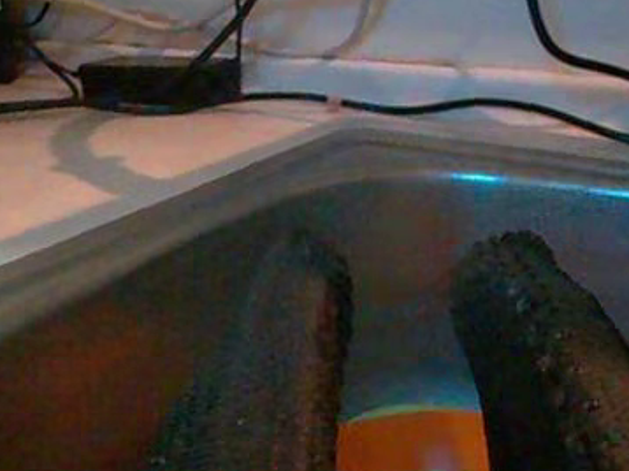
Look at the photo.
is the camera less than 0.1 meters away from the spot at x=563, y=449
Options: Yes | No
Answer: Yes
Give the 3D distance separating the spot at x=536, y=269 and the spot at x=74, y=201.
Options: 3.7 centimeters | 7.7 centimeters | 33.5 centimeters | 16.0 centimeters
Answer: 33.5 centimeters
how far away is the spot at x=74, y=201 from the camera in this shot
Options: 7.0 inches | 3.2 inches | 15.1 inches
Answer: 15.1 inches
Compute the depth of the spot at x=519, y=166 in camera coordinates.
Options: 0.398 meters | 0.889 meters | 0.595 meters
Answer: 0.398 meters
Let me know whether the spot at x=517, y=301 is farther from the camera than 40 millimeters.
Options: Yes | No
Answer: Yes
